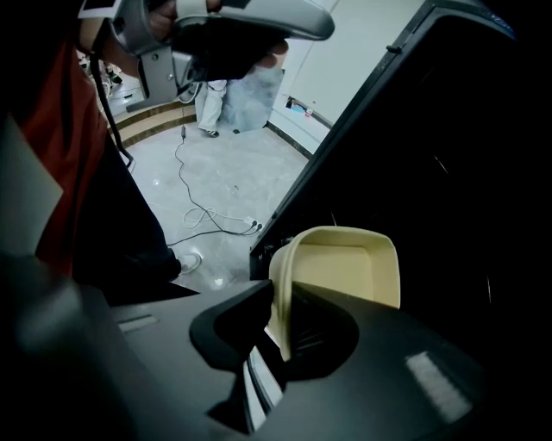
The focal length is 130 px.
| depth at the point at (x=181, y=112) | 109 cm |
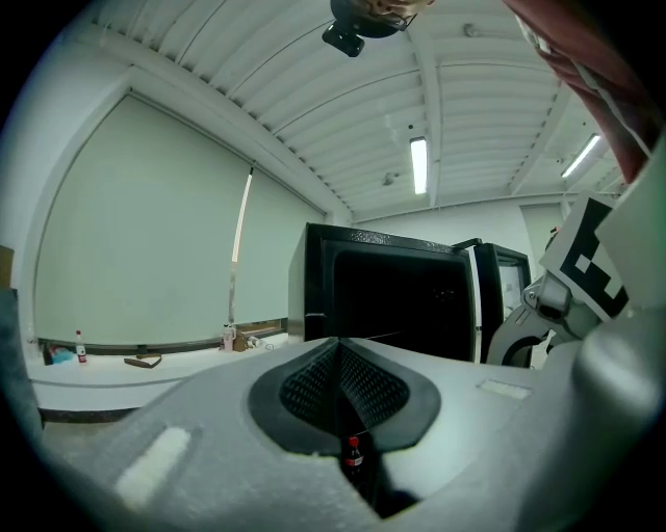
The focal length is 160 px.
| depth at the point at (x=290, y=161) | 190 cm |
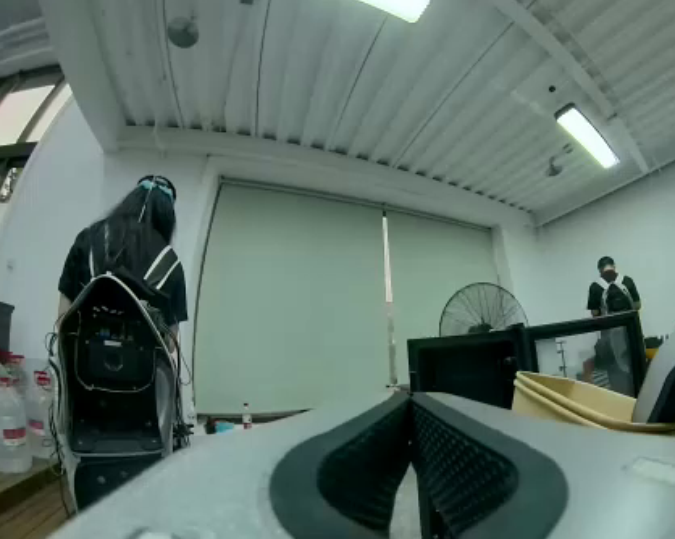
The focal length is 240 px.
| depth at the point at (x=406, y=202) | 263 cm |
